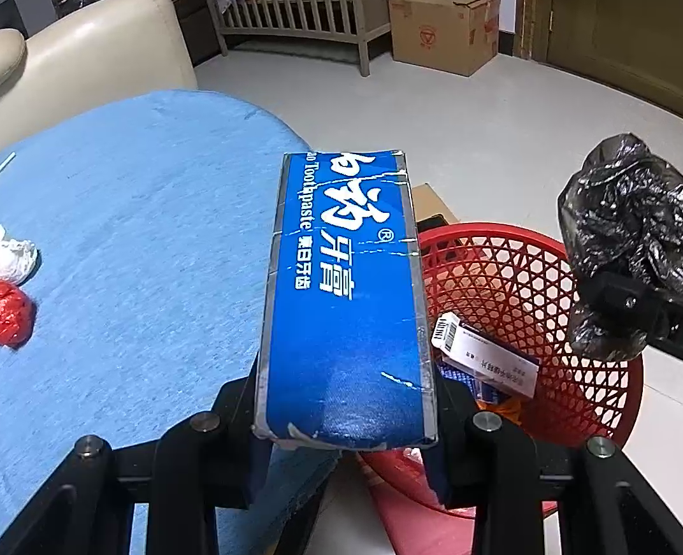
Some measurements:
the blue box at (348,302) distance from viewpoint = 9.0 cm
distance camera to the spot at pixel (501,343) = 35.5 cm
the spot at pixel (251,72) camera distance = 202.9 cm
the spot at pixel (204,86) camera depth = 202.4 cm
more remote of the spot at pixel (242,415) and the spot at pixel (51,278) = The spot at pixel (51,278)
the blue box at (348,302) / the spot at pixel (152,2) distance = 91.8 cm
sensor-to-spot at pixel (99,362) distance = 23.4 cm
